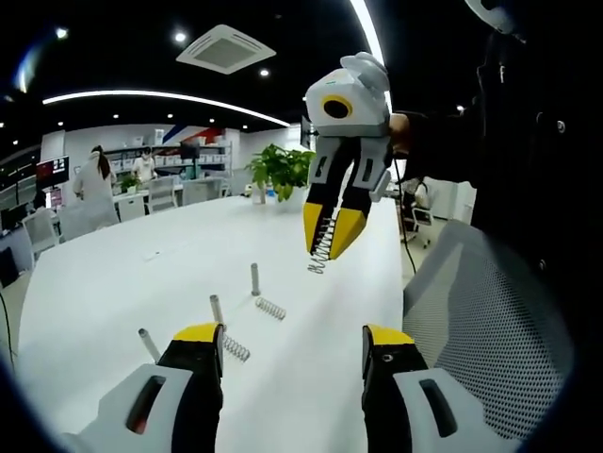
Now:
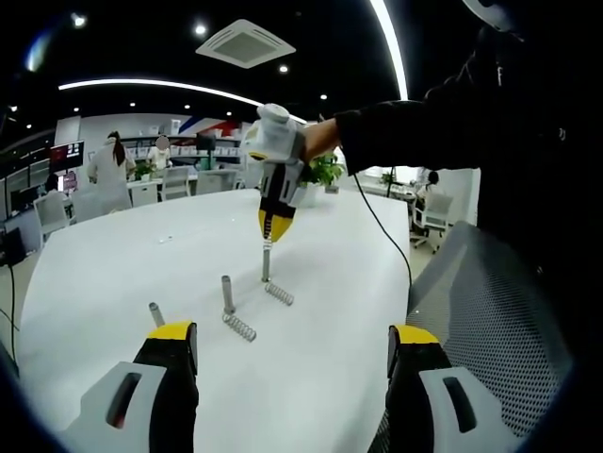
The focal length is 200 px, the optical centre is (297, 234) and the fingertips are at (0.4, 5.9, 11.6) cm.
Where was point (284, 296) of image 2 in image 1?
[275, 311]
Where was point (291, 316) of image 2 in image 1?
[284, 331]
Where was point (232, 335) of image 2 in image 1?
[226, 356]
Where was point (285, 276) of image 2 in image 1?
[275, 288]
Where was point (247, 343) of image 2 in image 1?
[241, 363]
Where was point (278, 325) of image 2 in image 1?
[271, 341]
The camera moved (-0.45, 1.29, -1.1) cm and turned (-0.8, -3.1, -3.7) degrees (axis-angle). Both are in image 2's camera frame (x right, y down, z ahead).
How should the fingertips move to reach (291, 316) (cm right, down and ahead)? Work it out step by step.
Same point in image 1: (284, 331)
Lens distortion: too large to triangulate
Estimated depth ≈ 26.7 cm
Right of the camera ≈ -0.8 cm
Down from the camera ≈ 11.6 cm
From the fingertips = (right, down, depth) - fingertips = (-0.8, 11.6, 26.7) - (0.4, 5.9, 11.6) = (-1.2, 5.7, 15.1) cm
Between the fingers? no
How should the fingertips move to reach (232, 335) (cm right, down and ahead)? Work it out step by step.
Same point in image 1: (226, 356)
Lens distortion: too large to triangulate
Estimated depth ≈ 21.9 cm
Right of the camera ≈ -8.1 cm
Down from the camera ≈ 12.7 cm
From the fingertips = (right, down, depth) - fingertips = (-8.1, 12.7, 21.9) - (0.4, 5.9, 11.6) = (-8.5, 6.8, 10.3) cm
Between the fingers? no
